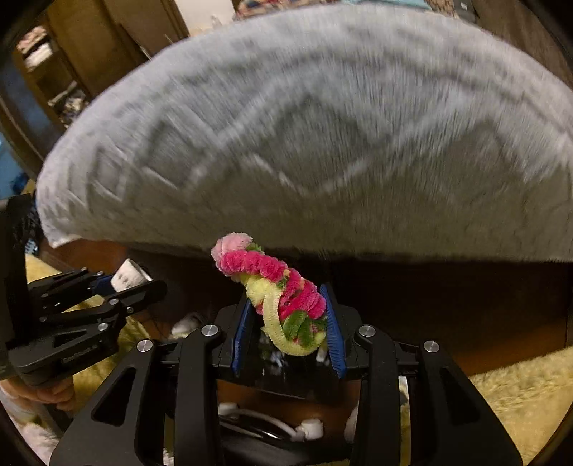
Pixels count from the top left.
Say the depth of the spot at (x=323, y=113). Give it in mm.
94 millimeters.
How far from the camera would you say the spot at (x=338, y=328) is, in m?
0.077 meters.
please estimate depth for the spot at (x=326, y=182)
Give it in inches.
4.6 inches.
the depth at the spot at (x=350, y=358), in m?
0.062 meters.
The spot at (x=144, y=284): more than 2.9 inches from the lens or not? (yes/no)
Yes.
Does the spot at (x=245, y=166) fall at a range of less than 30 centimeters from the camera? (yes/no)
Yes.
